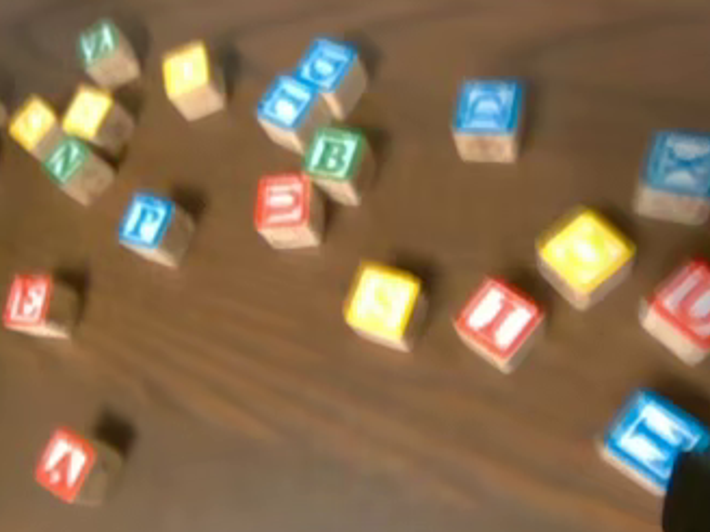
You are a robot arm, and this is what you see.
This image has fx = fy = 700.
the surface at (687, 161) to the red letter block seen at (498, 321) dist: 11.4 cm
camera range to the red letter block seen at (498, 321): 33.8 cm
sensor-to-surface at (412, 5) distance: 45.2 cm
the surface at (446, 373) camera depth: 36.6 cm
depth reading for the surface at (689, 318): 31.7 cm
